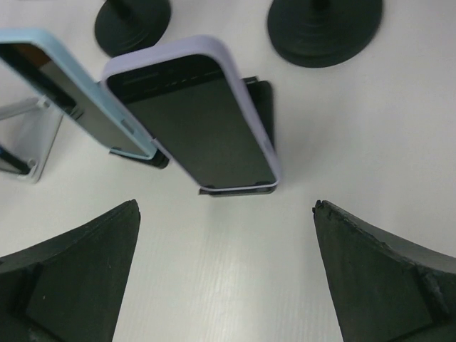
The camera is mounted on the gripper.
If a person carried the small black stand at [258, 87] to the light blue case at [36, 37], would they be moving it farther from the camera or closer to the camera?

closer

In image coordinates, is the light blue case at [36, 37] located right or left of the small black stand at [258, 87]?

left

